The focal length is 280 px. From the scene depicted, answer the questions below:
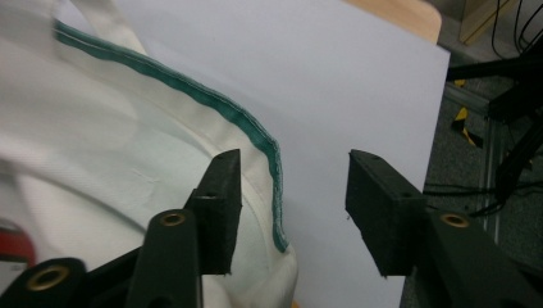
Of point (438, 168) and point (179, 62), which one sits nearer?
point (179, 62)

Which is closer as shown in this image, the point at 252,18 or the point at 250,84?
the point at 250,84

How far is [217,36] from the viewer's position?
22.9 centimetres

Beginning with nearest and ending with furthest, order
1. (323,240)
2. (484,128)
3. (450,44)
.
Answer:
(323,240) < (484,128) < (450,44)

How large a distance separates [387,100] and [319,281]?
0.152 metres

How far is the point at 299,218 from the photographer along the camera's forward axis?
17.8cm

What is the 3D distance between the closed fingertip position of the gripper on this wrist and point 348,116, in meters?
0.123

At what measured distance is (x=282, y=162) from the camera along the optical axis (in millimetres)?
193

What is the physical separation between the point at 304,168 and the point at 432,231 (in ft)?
0.427

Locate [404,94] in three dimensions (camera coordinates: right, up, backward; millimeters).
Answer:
(114, 51, -237)

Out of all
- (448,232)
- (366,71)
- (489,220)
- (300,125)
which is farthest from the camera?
(489,220)

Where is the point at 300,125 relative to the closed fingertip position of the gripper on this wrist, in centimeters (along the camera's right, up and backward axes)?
(1.3, 2.8, -9.5)

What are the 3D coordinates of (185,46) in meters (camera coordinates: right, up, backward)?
(-0.068, 0.084, -0.218)

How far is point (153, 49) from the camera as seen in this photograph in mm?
212

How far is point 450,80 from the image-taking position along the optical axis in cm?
105.8

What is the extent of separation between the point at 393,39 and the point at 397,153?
121 mm

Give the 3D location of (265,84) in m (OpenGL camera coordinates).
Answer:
(-0.004, 0.054, -0.217)

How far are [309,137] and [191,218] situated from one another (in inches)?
5.79

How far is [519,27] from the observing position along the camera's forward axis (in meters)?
1.146

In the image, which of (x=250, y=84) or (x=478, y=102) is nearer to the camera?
(x=250, y=84)

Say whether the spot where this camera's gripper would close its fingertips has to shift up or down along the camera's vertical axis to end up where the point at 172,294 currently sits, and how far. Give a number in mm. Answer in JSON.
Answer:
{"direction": "down", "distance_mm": 17}

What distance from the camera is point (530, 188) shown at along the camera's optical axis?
0.984 m

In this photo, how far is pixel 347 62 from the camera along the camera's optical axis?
9.45 inches

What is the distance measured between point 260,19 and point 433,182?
0.904 meters

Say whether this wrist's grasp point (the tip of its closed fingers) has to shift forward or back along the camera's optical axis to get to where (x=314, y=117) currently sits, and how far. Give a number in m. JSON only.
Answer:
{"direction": "forward", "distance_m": 0.100}

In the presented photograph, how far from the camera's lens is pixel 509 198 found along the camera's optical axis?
949 millimetres

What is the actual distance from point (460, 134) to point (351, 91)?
102.1 cm
